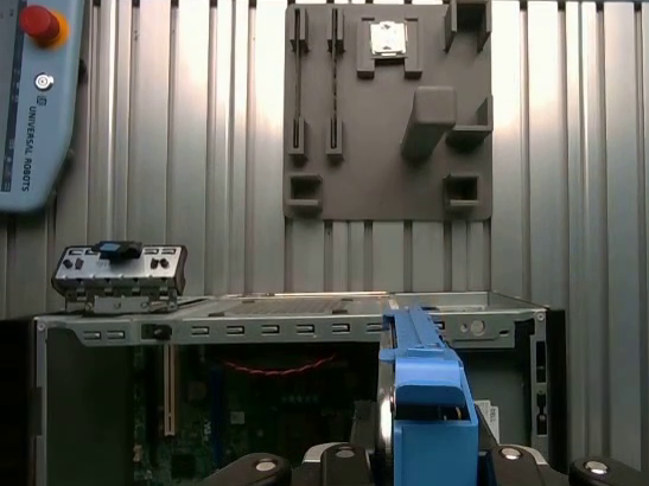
The real-world width of the grey fixture plate is close to 0.203 m.
The distance separating the ribbed table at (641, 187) and the grey fixture plate at (386, 106) is roughly 0.274 m.
